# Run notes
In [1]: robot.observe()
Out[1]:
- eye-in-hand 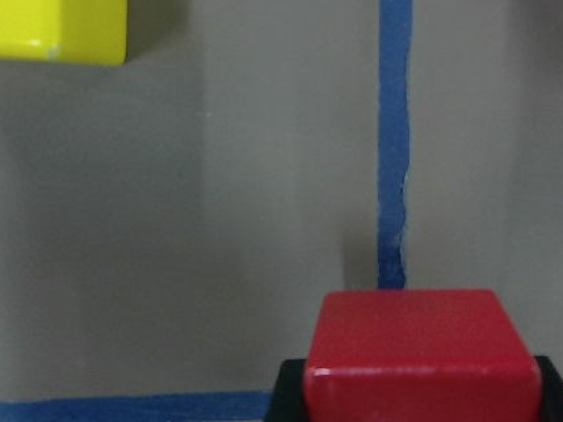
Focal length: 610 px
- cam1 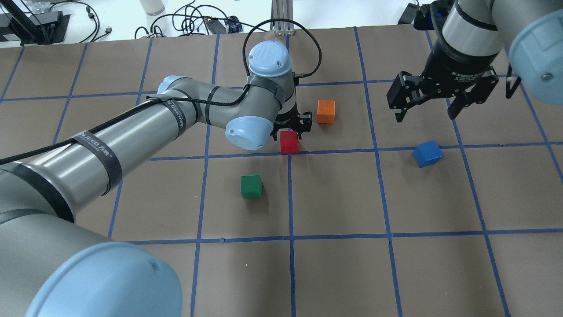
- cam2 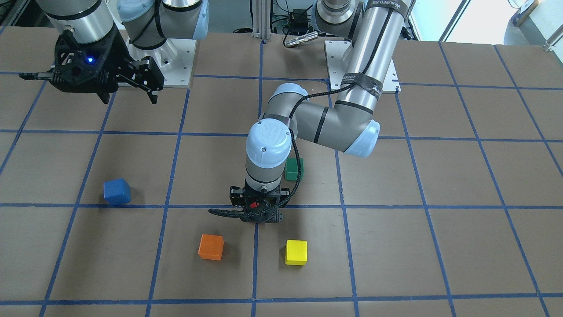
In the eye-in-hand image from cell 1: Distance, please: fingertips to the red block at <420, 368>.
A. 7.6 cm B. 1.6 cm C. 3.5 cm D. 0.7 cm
C
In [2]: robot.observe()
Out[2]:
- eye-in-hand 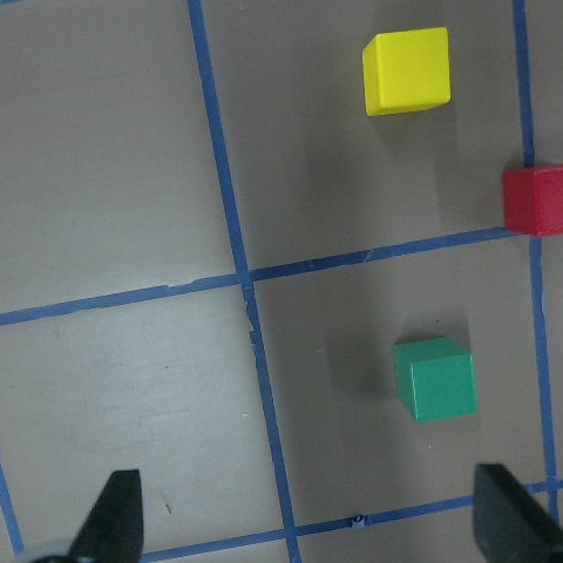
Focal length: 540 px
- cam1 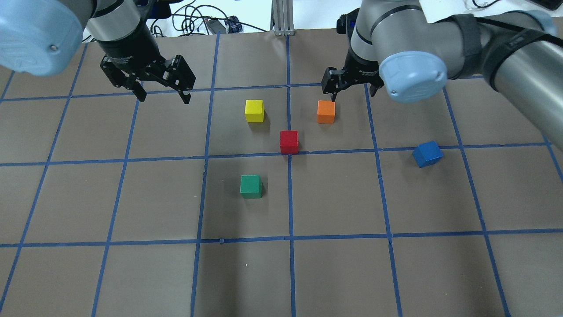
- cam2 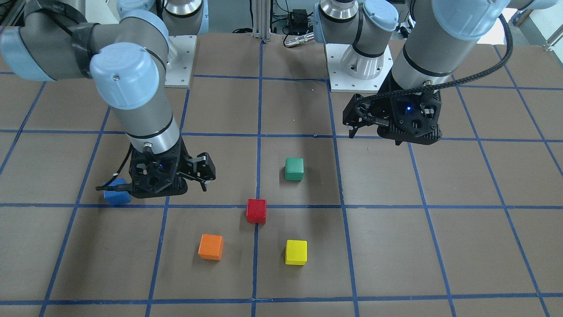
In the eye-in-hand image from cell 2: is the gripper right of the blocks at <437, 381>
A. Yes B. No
B
